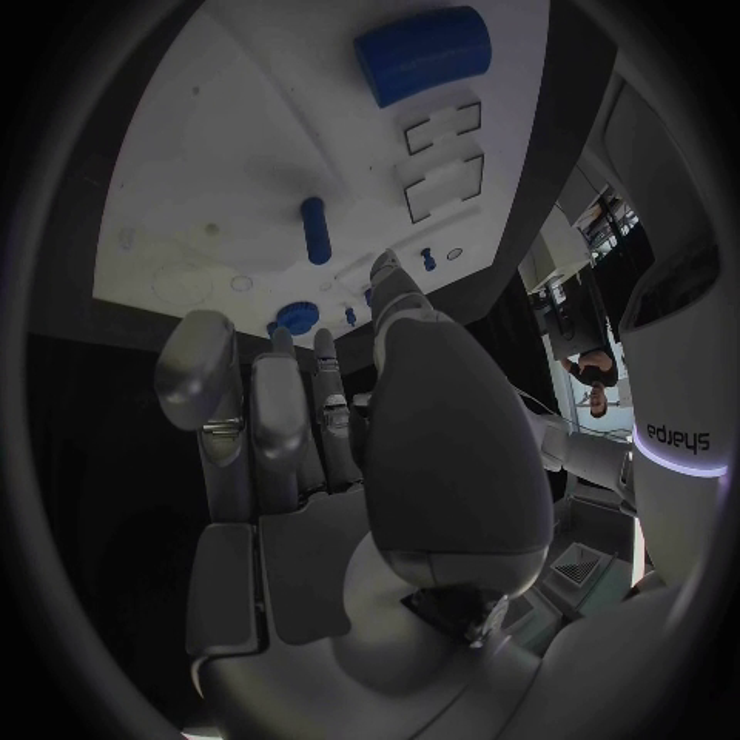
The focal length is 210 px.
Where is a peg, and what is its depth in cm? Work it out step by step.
Location: (316, 230)
Endpoints: (310, 198), (321, 264)
Span in pixels = sqrt((321 - 310)**2 + (264 - 198)**2) = 67 px
Physical span ~ 4.2 cm
Depth = focal length * physical span / span in pixels = 210 * 4.2 / 67 = 13.2 cm
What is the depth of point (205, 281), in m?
0.158
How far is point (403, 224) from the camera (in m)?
0.187
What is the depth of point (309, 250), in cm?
12.2
